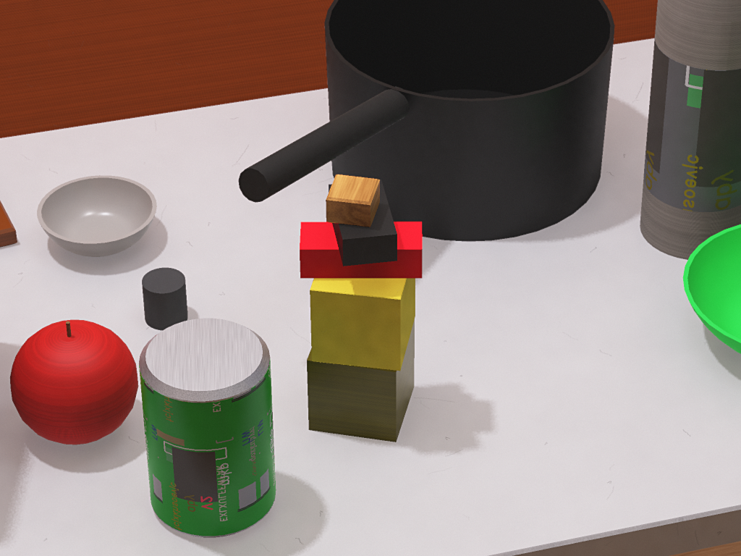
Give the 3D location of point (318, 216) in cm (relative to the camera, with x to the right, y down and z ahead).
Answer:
(-3.6, -4.3, 156.4)

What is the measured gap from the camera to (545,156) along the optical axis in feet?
4.958

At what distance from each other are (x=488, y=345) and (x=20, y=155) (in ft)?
1.311

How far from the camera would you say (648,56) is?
5.689ft

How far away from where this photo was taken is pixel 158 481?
1.290 meters

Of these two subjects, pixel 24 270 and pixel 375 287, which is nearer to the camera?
pixel 375 287

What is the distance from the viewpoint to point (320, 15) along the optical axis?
189.8 centimetres

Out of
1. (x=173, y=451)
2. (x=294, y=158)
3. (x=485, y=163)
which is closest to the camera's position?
(x=173, y=451)

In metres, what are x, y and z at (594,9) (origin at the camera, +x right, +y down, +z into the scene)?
(0.158, -0.189, 1.581)

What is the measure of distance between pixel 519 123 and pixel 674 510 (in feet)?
0.987

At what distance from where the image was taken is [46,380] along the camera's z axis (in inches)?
52.22

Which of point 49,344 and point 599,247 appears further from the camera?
point 599,247

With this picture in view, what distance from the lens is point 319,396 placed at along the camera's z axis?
1362 mm

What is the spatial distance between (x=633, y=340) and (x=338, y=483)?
0.766 ft

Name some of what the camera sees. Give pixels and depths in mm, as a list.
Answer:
- can [208, 426]: 1248 mm
- cube [362, 321]: 1320 mm

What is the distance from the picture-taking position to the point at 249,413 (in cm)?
125.5

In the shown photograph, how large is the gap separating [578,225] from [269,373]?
0.362 m

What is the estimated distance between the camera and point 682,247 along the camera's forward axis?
1.515m
